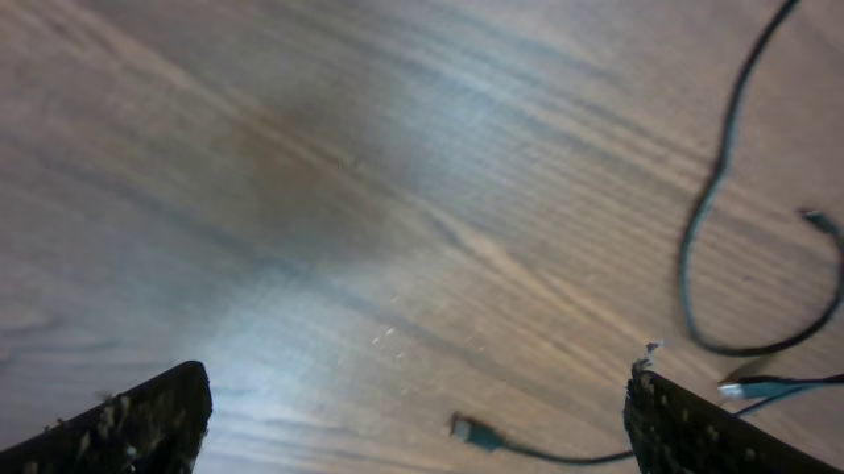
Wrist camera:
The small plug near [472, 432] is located 246 millimetres from the end effector's fingertips.
